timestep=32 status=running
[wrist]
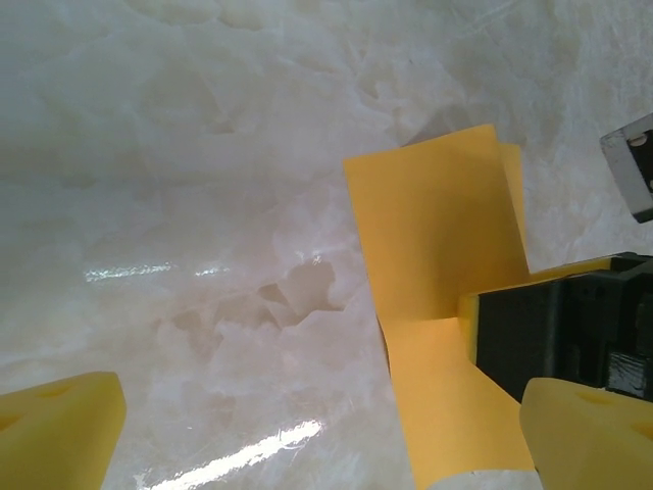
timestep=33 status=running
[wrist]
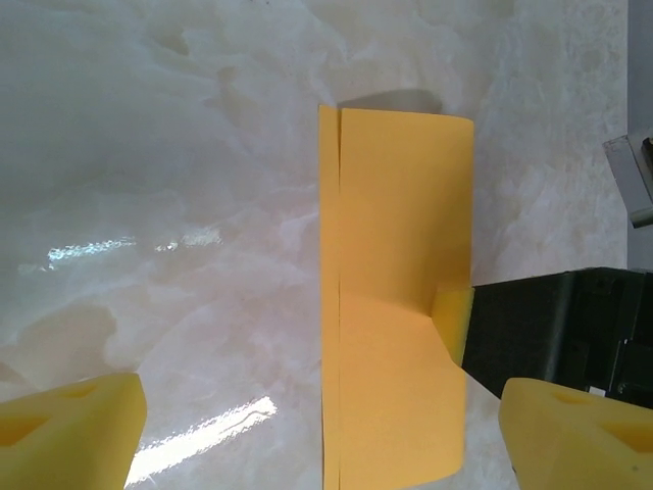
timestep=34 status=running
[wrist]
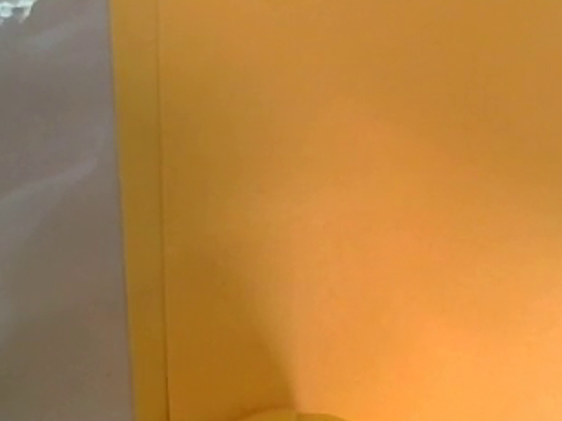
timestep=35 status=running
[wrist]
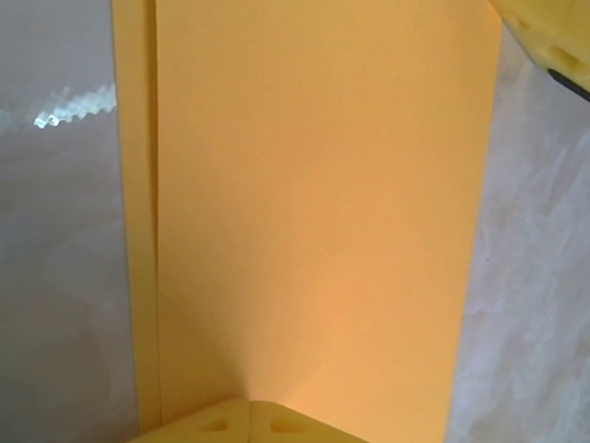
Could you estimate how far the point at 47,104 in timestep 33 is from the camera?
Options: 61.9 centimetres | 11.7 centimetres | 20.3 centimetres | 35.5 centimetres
11.7 centimetres

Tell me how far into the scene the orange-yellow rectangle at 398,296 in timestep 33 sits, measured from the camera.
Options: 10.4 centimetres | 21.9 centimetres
21.9 centimetres

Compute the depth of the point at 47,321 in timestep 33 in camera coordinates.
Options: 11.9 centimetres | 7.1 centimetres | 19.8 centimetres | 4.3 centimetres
11.9 centimetres

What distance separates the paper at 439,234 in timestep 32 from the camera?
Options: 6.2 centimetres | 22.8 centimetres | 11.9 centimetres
22.8 centimetres

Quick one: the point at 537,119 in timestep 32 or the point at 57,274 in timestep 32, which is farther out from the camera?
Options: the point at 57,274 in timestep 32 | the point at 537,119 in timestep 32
the point at 537,119 in timestep 32

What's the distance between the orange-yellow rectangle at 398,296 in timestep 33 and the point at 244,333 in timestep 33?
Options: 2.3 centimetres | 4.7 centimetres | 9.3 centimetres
9.3 centimetres

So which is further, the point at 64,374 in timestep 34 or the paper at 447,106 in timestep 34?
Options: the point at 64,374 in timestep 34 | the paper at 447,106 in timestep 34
the paper at 447,106 in timestep 34

